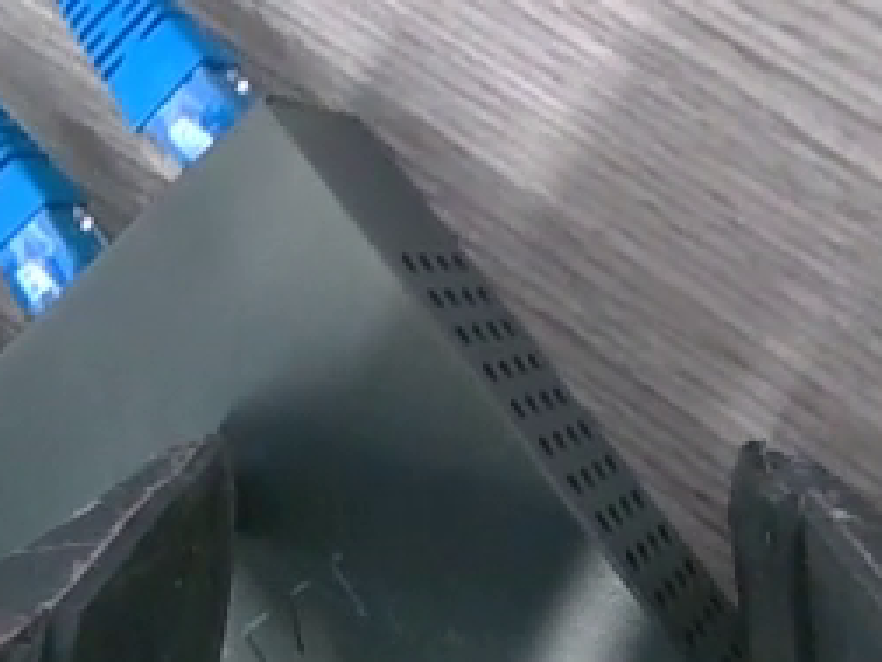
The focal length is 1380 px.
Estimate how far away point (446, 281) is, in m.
0.155
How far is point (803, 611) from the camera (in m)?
0.119
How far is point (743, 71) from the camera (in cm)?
15.6
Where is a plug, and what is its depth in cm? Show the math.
Pixel: (176, 85)
Edge pixels: (108, 90), (187, 15)
Size in the image = √((187 − 108)² + (90 − 15)²) = 109 px
Physical size ≈ 1.3 cm
Depth = focal length × physical size ÷ size in the image = 1380 × 1.3 ÷ 109 = 16.5 cm
